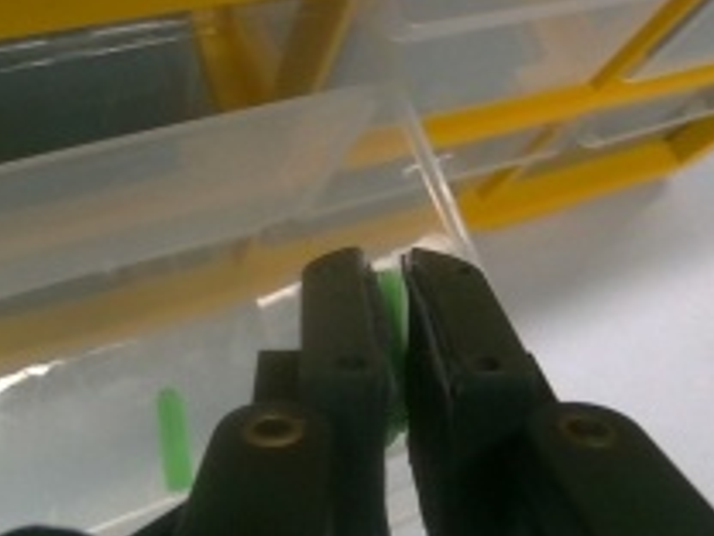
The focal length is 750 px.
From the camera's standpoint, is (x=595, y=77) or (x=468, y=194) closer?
(x=595, y=77)

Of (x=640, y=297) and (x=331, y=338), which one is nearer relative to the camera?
(x=331, y=338)

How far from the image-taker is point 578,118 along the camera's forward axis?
0.279 metres

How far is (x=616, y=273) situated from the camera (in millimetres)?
395

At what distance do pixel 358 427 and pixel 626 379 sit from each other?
0.327m

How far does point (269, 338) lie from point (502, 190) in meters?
0.132

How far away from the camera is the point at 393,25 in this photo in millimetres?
159

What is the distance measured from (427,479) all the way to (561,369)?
0.297m

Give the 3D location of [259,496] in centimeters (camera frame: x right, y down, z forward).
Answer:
(-0.9, 2.0, 6.4)

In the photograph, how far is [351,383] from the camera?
0.262 ft

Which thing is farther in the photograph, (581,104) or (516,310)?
(516,310)

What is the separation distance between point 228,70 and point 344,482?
17.0 centimetres

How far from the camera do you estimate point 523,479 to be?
0.075 meters

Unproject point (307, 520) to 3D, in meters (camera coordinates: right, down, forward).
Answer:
(-0.004, 0.021, 0.062)

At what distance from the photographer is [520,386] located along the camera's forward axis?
0.079 meters

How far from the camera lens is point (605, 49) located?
0.243 m

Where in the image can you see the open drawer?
[70,214]

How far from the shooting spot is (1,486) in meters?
0.278
